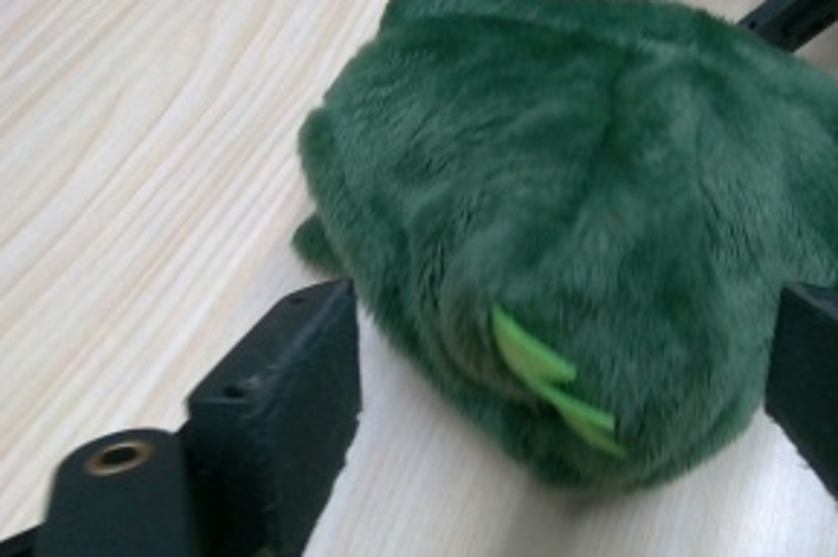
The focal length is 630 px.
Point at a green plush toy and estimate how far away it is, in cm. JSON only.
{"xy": [590, 166], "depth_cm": 14.2}
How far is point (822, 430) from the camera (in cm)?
8.8
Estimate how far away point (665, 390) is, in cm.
13.3
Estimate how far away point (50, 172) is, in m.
0.220
